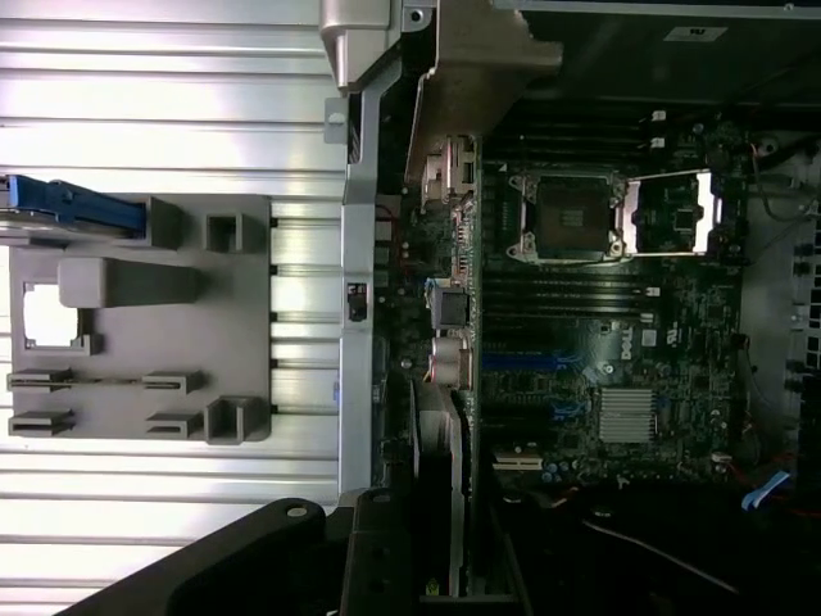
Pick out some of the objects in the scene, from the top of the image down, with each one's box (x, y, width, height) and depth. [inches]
green computer motherboard: [481, 122, 267, 362], 16.0 in
blue plastic part: [8, 176, 140, 61], 11.7 in
blue plastic part: [482, 353, 98, 18], 16.1 in
silver heat sink: [599, 388, 57, 56], 16.1 in
blue plastic part: [552, 400, 34, 21], 16.1 in
blue plastic part: [741, 471, 49, 40], 12.7 in

